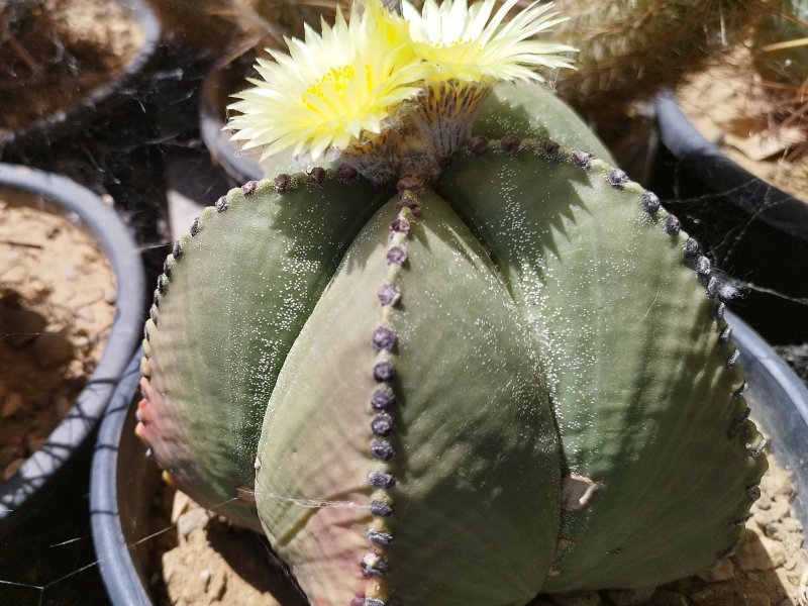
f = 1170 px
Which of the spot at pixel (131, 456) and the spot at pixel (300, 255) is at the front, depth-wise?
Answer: The spot at pixel (300, 255).
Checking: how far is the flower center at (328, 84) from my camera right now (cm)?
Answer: 29.5 centimeters.
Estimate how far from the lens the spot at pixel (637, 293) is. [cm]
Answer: 29.4 centimeters.
